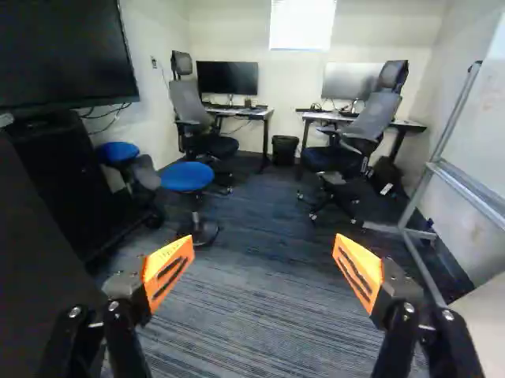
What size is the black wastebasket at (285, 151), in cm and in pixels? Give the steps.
True size ≈ 41.4 cm
Opposite edges: (285, 135), (285, 165)
Size in pixels = 165 - 135 = 30 px
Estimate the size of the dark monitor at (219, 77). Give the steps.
True size ≈ 78.3 cm
Opposite edges: (198, 77), (257, 78)
Size in pixels = √((257 - 198)² + (78 - 77)²) = 59 px
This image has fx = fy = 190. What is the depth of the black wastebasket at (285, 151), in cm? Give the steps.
Distance = focal length × true size / size in pixels = 190 × 41.4 / 30 = 262.2 cm
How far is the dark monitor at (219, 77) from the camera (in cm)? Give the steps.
Distance = focal length × true size / size in pixels = 190 × 78.3 / 59 = 252.2 cm
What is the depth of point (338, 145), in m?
1.82
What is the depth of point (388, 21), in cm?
187.9
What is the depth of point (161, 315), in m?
0.98
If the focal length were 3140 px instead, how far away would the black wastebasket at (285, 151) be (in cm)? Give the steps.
Distance = focal length × true size / size in pixels = 3140 × 41.4 / 30 = 4333.2 cm
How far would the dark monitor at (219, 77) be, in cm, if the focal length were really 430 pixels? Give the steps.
Distance = focal length × true size / size in pixels = 430 × 78.3 / 59 = 570.7 cm
